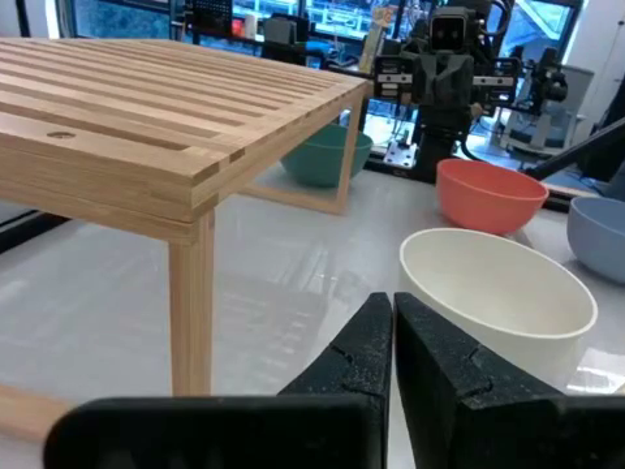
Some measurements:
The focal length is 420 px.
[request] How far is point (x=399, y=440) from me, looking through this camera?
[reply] around 26.0 cm
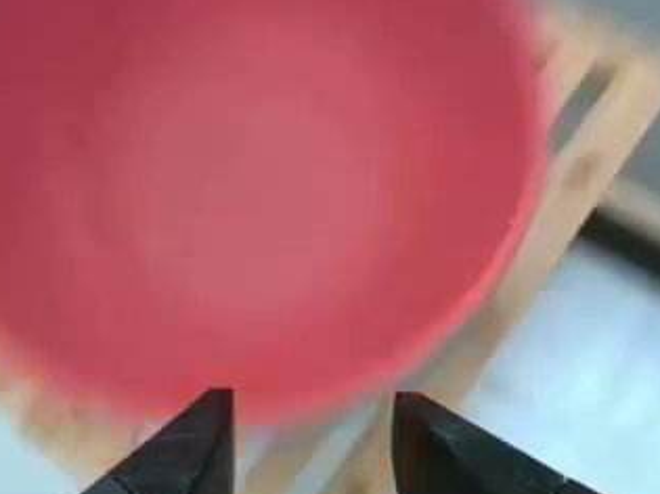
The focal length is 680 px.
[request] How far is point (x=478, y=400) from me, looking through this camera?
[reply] around 40.3 cm
